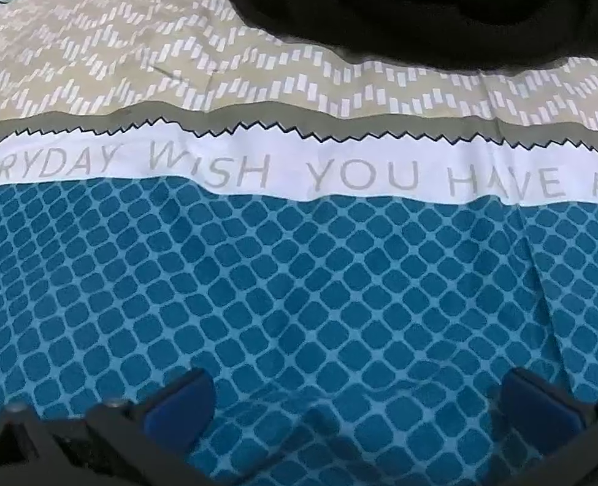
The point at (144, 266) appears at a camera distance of seven inches.
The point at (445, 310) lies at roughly seven inches from the camera.
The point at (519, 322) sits six inches from the camera.
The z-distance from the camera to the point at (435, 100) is ten inches.
